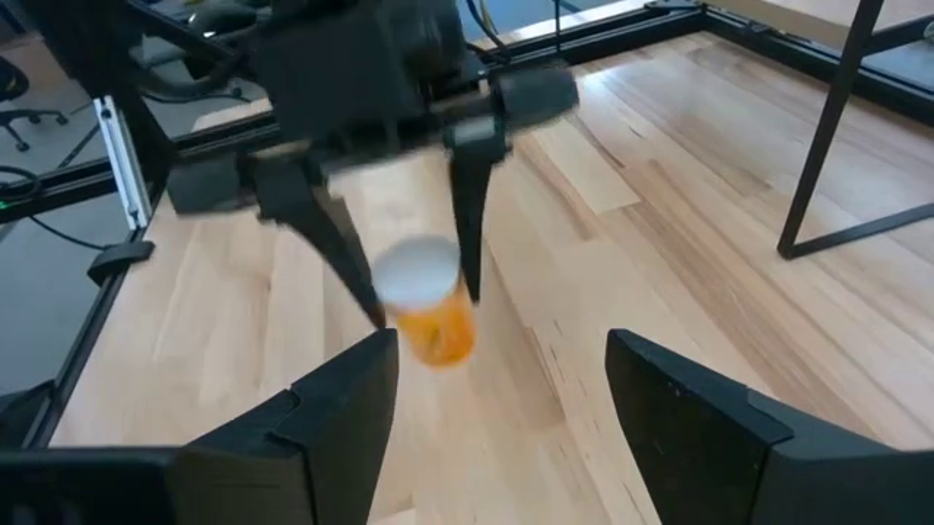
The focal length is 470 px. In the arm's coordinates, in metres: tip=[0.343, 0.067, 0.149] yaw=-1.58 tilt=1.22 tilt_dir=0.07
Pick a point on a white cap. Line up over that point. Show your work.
White cap: pixel (416, 269)
Going straight down, the gripper lands: below the image
Error right in the image ≈ -0.047 m
Error up in the image ≈ 0.100 m
Image right, in the arm's axes = (cos(yaw), sin(yaw)) = (cos(-1.58), sin(-1.58)) = (-0.009, -1.000)
Image up, in the arm's axes = (-sin(yaw), cos(yaw)) = (1.000, -0.009)
Move = error right × image right + error up × image up = -0.047 × (-0.009, -1.000) + 0.100 × (1.000, -0.009) = (0.100, 0.046) m
New position = tip + move = (0.343, 0.067) + (0.100, 0.046) = (0.443, 0.113) m
Length of the move = √(0.100² + 0.046²) = 0.110 m
Lined up already (within 0.02 m)? 0.110 ≥ 0.02, so no
